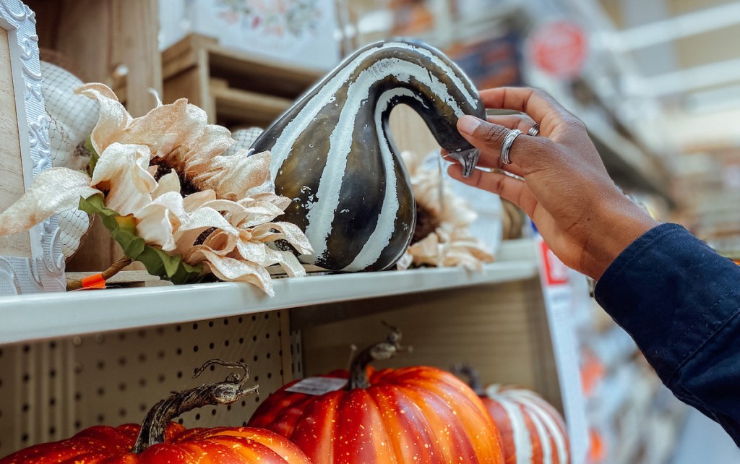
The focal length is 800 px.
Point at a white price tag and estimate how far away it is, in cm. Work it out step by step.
Location: (317, 385)
Edge pixels: (285, 389), (346, 382)
Apparent size = √((346 − 285)² + (389 − 382)²) = 61 px
Actual size ≈ 5.9 cm
Depth = focal length × actual size / apparent size = 800 × 5.9 / 61 = 77.4 cm
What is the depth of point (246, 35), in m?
0.99
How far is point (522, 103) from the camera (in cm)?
77.8
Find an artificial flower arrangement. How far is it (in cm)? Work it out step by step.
Location: (440, 222)
Edge pixels: (409, 151), (457, 265)
Apparent size = √((457 − 409)² + (265 − 151)²) = 124 px
Actual size ≈ 13.0 cm
Depth = focal length × actual size / apparent size = 800 × 13.0 / 124 = 83.9 cm
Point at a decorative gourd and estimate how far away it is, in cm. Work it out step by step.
Location: (363, 152)
Edge pixels: (303, 260), (426, 45)
Apparent size = √((426 − 303)² + (260 − 45)²) = 248 px
Actual size ≈ 21.0 cm
Depth = focal length × actual size / apparent size = 800 × 21.0 / 248 = 67.7 cm
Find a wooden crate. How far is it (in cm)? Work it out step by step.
Location: (232, 82)
Edge pixels: (162, 68), (300, 95)
Apparent size = √((300 − 162)² + (95 − 68)²) = 141 px
Actual size ≈ 17.3 cm
Depth = focal length × actual size / apparent size = 800 × 17.3 / 141 = 98.2 cm
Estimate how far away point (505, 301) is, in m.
1.06
